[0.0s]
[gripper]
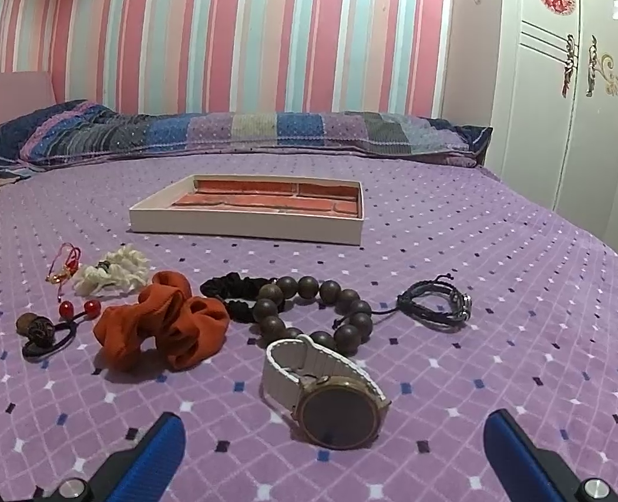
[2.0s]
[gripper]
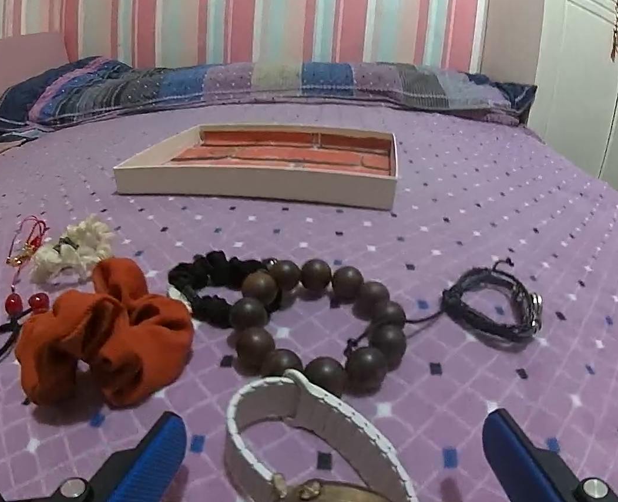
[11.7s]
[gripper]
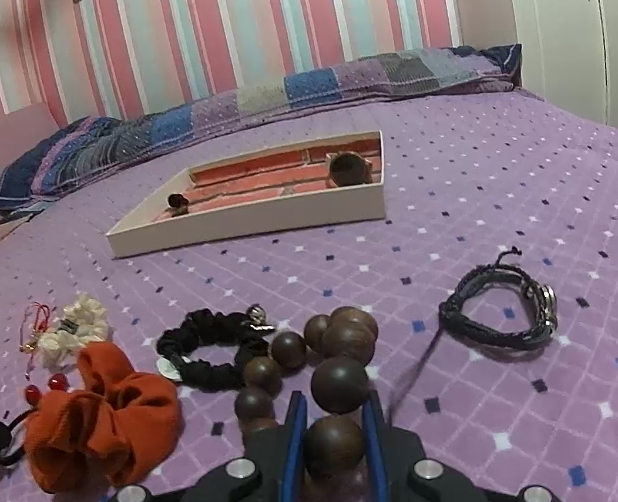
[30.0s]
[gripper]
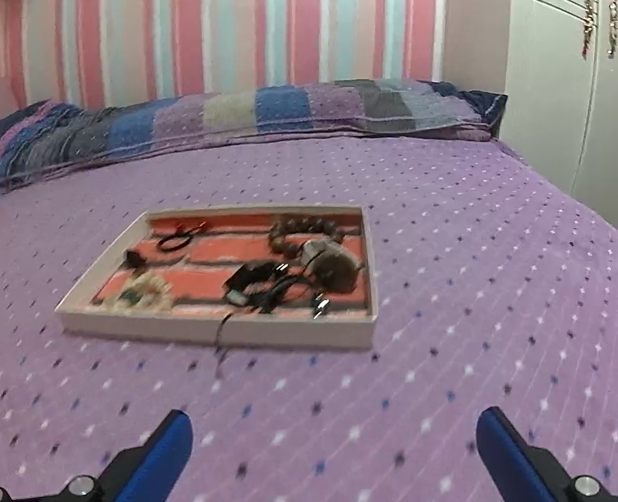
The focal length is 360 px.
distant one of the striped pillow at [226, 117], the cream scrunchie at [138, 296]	striped pillow
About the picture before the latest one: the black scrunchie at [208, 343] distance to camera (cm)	22
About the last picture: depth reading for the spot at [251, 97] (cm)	106
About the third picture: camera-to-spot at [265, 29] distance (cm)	153
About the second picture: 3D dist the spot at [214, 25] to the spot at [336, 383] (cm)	192
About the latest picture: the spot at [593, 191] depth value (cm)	115
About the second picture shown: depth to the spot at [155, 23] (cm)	153
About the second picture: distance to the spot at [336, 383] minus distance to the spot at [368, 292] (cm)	-5
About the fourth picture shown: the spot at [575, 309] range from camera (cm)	33
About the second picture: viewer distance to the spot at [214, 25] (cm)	155
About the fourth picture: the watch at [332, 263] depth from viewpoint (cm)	36
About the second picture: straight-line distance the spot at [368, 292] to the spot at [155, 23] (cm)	203
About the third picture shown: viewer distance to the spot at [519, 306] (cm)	18
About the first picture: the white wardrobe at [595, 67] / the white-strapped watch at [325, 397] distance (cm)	181
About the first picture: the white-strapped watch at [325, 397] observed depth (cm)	17
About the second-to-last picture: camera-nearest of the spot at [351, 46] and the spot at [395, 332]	spot at [395, 332]
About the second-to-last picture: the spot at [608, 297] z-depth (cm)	17
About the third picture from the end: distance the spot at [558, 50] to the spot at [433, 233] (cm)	124
